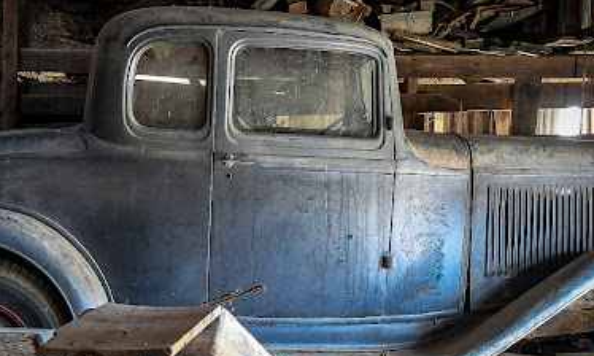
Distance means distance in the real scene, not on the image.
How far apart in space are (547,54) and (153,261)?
4503 mm

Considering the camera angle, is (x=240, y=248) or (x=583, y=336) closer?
(x=240, y=248)

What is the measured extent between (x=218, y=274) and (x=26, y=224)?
0.99m

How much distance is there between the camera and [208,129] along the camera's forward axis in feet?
12.8

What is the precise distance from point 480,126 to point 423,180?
848cm

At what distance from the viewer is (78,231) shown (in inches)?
153

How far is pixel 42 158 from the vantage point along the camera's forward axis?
12.8ft

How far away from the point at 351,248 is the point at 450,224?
619mm

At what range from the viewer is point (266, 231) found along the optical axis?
13.1 feet

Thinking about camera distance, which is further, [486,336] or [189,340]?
[486,336]

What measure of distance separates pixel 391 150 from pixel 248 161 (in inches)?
30.4

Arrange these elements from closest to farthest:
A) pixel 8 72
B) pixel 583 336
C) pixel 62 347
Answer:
pixel 62 347 → pixel 583 336 → pixel 8 72

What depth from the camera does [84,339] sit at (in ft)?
7.35

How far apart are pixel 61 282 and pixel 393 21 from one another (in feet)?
14.4

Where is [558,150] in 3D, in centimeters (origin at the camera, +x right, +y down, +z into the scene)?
(157, -16, 468)

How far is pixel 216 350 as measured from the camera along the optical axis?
2154 mm

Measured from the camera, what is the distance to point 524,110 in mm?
6876

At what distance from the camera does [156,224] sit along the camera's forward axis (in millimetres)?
3930

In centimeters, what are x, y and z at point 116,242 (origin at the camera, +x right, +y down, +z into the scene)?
(-93, 33, 392)

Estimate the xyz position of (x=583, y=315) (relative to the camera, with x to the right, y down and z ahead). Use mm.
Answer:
(1680, 807, 4517)

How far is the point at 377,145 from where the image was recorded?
161 inches

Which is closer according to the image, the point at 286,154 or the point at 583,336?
the point at 286,154

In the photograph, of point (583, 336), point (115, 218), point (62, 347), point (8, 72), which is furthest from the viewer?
point (8, 72)
